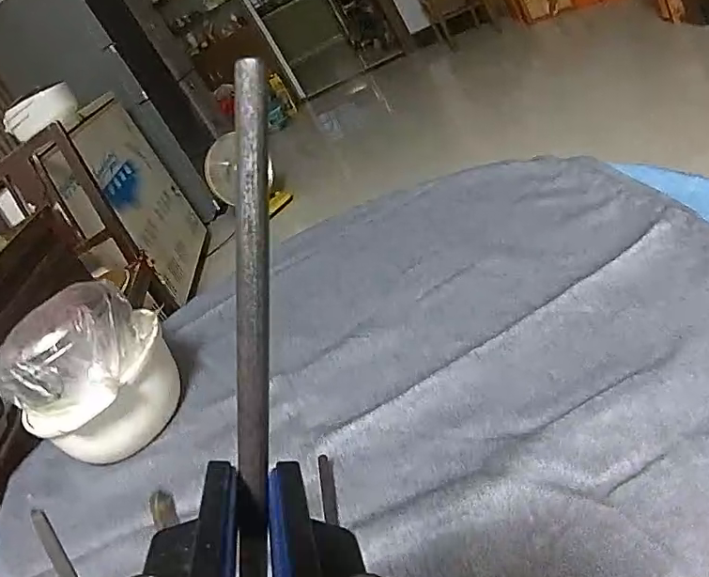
Say how much deeper point (343, 277) sits than point (460, 440). Give it in centimetres.
=> 25.7 centimetres
checking depth order, point (628, 366) or point (142, 397) nearer the camera?
=> point (628, 366)
What's the difference between how far point (315, 77) is and how far point (146, 85) is from the camera, in centimetres?
=> 203.5 centimetres
Check whether the distance from the camera to point (84, 214) exceeds 100 centimetres. Reply YES or NO.
=> YES
Tell me the distance between point (146, 85) and point (343, 277). Give it in centimetres.
=> 254.6 centimetres
